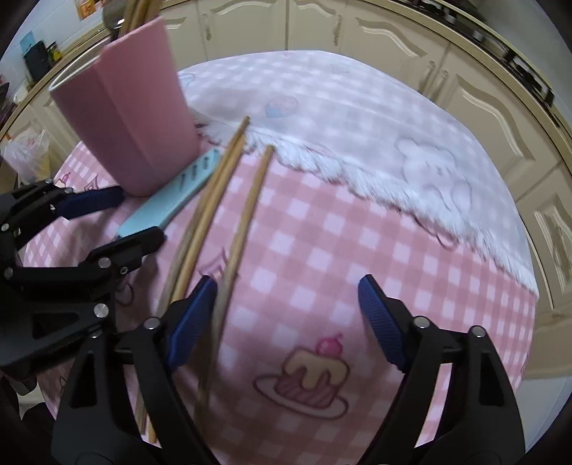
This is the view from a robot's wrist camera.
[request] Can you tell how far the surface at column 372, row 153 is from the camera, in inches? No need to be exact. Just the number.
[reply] 6
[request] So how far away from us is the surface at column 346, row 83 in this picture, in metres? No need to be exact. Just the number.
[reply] 0.20
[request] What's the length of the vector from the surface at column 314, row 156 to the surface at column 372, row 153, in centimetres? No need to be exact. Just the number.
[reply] 5
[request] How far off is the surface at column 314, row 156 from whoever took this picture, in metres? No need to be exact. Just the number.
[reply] 0.15
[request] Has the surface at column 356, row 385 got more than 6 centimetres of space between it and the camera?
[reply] Yes.
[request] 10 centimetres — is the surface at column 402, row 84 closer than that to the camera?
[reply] No.
